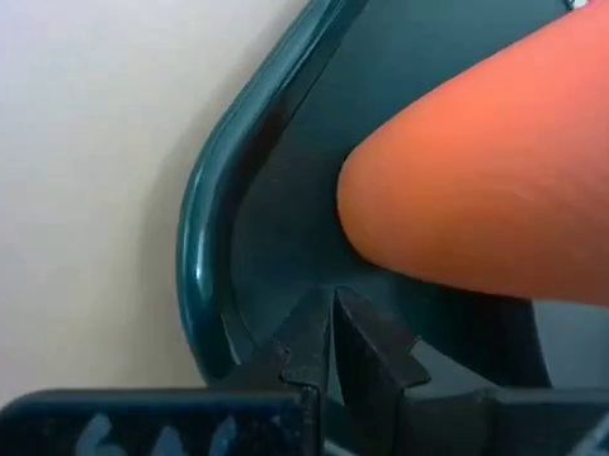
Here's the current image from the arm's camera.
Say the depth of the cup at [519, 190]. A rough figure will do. That's 9 centimetres.
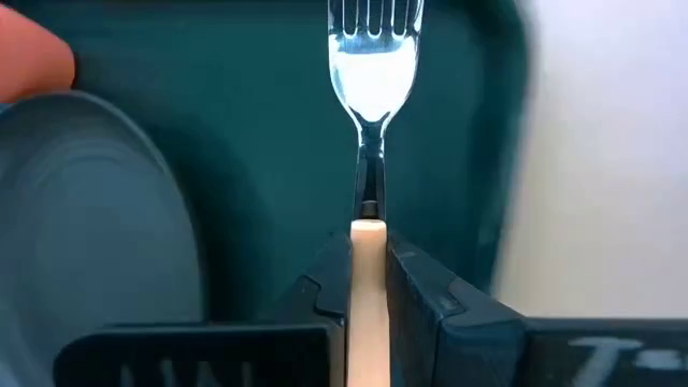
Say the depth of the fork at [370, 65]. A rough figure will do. That's 12 centimetres.
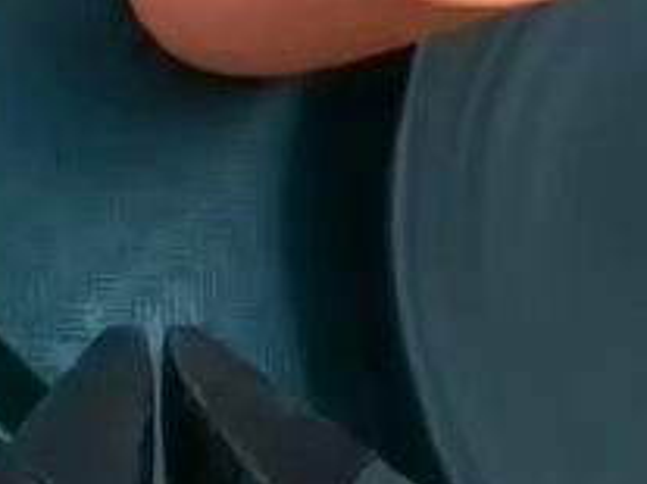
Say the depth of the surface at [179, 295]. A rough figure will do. That's 24 centimetres.
